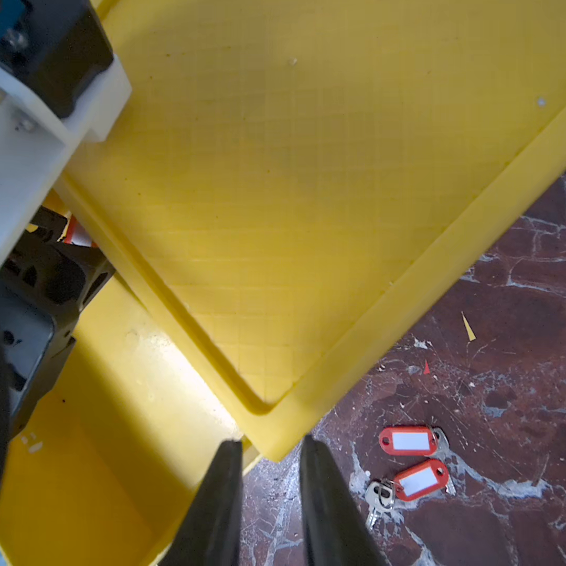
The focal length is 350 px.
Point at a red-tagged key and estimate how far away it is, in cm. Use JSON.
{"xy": [423, 479], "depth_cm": 31.1}
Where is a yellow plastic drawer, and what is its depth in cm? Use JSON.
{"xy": [373, 86], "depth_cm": 12.8}
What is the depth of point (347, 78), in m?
0.130
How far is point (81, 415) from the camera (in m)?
0.224
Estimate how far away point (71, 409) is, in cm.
22.6
